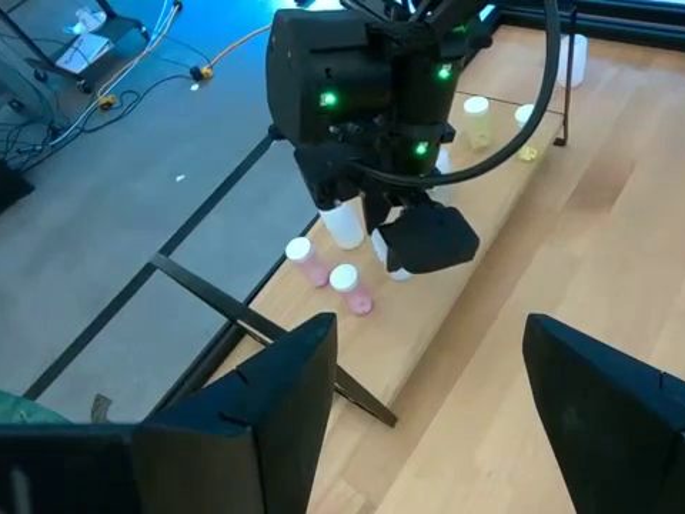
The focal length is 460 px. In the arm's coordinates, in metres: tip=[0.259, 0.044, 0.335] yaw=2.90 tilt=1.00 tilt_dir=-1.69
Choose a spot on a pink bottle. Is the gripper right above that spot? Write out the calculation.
Pink bottle: pixel (344, 277)
Going straight down, the gripper lands: below the picture
Offset right in the picture ≈ -0.099 m
Offset up in the picture ≈ 0.193 m
Picture right, in the arm's axes = (cos(yaw), sin(yaw)) = (cos(2.90), sin(2.90)) = (-0.971, 0.239)
Picture up, in the arm's axes = (-sin(yaw), cos(yaw)) = (-0.239, -0.971)
Move = offset right × picture right + offset up × picture up = -0.099 × (-0.971, 0.239) + 0.193 × (-0.239, -0.971) = (0.050, -0.211) m
Goal = tip + move = (0.259, 0.044) + (0.050, -0.211) = (0.309, -0.167) m
Distance to move = √(0.050² + (-0.211)²) = 0.217 m
Lined up (within 0.02 m)? 0.217 ≥ 0.02, so no
